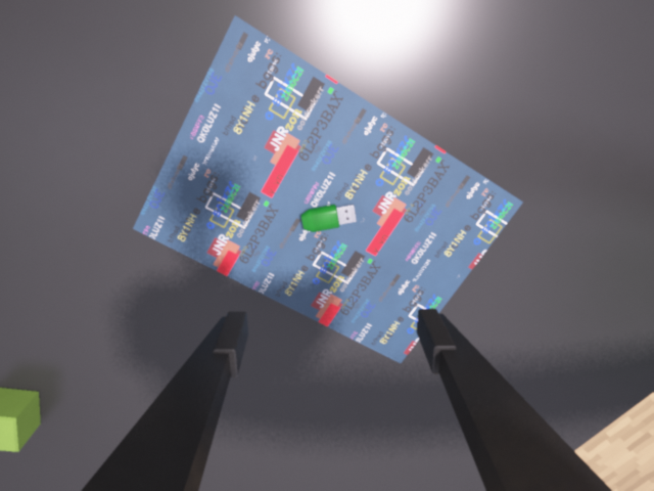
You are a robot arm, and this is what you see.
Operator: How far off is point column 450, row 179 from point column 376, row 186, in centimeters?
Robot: 5.1
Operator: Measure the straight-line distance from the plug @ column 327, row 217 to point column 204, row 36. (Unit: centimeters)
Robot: 13.9
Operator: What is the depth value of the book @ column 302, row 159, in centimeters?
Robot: 29.2
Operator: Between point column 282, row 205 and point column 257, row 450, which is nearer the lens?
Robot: point column 282, row 205
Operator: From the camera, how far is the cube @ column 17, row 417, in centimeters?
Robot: 33.7
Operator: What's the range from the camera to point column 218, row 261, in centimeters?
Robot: 31.5
